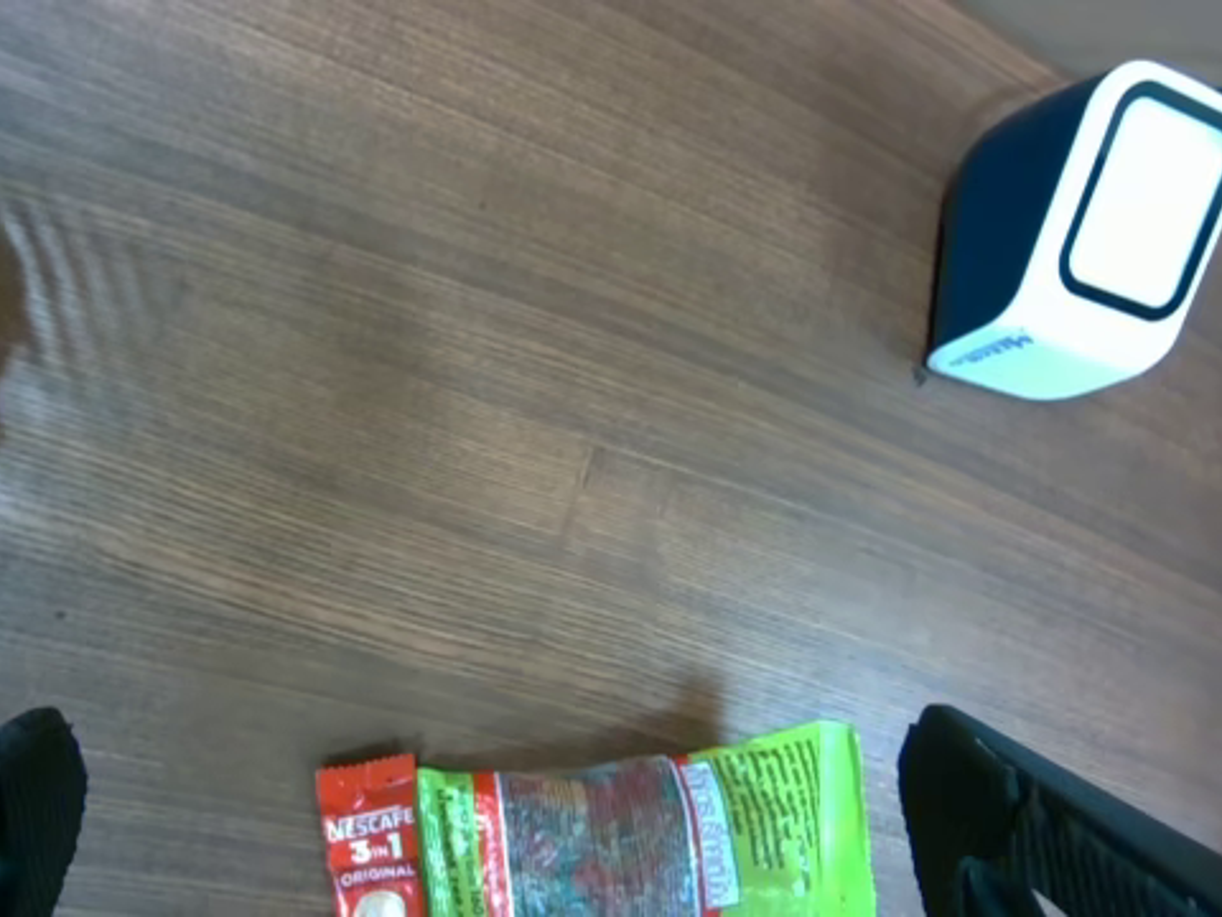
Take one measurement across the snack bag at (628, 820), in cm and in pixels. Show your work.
Actual size ~ 16.3 cm
Endpoints: (418, 820), (864, 820)
Apparent size = 864 - 418 = 446 px
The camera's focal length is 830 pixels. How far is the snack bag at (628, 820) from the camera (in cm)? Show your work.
Depth = focal length * actual size / apparent size = 830 * 16.3 / 446 = 30.3 cm
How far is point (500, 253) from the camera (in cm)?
32.8
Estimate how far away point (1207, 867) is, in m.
0.061
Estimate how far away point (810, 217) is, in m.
0.376
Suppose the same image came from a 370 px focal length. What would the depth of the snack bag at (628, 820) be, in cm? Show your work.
Depth = focal length * actual size / apparent size = 370 * 16.3 / 446 = 13.5 cm
